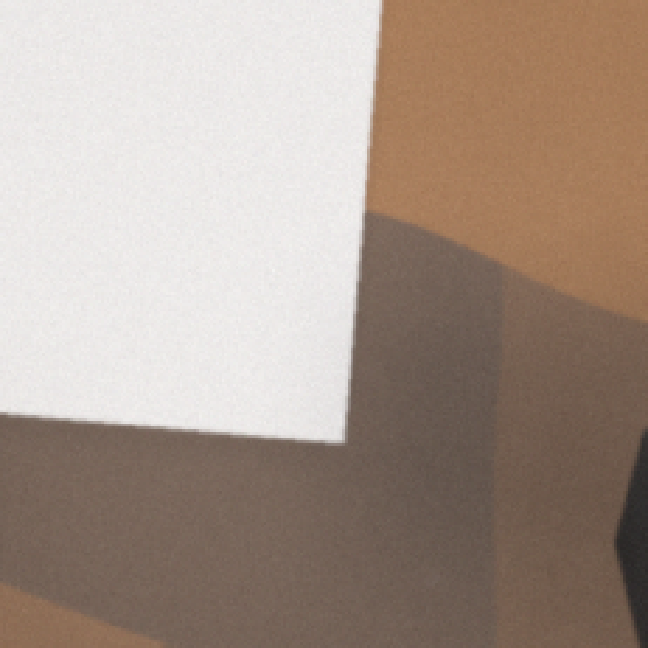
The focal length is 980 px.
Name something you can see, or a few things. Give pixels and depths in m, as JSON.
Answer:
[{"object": "tile", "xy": [12, 82], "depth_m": 0.126}]

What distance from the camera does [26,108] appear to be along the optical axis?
0.413 ft

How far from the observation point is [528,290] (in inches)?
4.88

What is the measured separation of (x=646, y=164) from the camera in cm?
12.6

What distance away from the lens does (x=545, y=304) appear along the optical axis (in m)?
0.12

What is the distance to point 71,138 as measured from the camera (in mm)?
125
